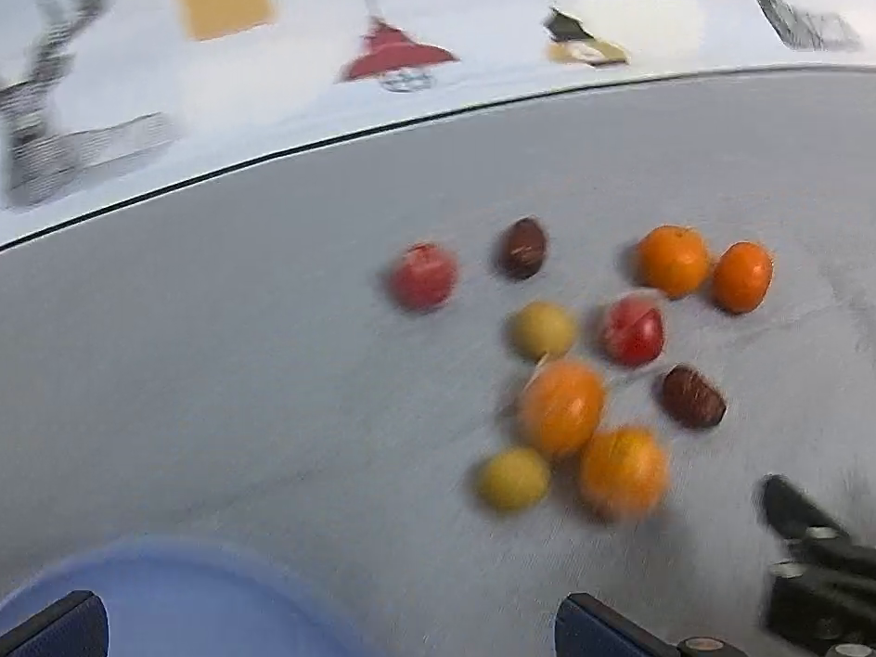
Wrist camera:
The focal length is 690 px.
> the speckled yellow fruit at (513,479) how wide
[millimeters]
31 mm
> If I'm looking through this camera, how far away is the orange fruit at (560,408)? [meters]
0.275 m
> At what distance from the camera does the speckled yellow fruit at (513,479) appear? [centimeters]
27.2 cm
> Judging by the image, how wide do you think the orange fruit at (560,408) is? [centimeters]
3.4 cm
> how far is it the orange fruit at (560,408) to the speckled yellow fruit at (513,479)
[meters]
0.035 m
